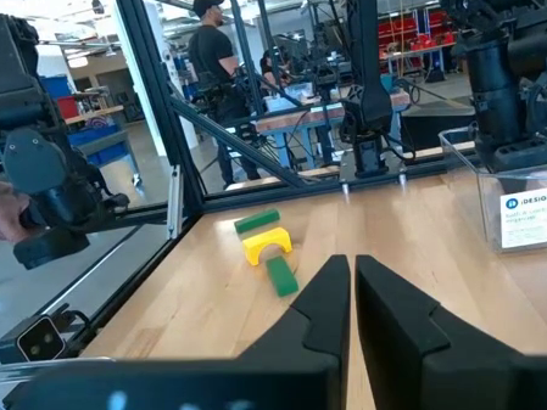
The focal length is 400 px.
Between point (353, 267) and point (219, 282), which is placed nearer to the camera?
point (353, 267)

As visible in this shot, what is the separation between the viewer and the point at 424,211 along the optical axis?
0.56 metres

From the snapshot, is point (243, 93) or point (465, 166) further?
point (243, 93)

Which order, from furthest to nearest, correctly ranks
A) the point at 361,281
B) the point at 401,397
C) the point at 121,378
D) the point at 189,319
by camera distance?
the point at 189,319
the point at 361,281
the point at 401,397
the point at 121,378

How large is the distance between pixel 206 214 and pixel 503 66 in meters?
0.57

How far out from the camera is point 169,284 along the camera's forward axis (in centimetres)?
54.9

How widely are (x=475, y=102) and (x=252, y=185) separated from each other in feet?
1.58

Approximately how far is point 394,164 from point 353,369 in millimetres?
495

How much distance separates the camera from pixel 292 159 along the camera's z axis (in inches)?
80.24

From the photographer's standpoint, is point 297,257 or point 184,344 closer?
point 184,344

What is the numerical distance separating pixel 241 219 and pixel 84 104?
4.00 metres

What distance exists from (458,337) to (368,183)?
670 millimetres

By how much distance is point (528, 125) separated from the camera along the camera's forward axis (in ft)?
1.35

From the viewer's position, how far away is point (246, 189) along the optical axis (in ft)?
2.70

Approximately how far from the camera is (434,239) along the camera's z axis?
48.0 centimetres

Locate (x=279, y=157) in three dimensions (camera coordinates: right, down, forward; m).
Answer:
(0.038, -0.247, 2.051)

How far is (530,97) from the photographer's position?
404mm

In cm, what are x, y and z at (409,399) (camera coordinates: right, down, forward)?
(2.3, 3.3, 6.4)

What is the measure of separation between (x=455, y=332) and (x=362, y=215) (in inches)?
21.71

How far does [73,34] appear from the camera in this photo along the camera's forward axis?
4835 mm

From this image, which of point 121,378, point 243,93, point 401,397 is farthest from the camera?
point 243,93

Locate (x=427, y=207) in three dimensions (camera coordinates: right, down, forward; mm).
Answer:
(232, 4, 570)

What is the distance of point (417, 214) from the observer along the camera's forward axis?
1.826 ft
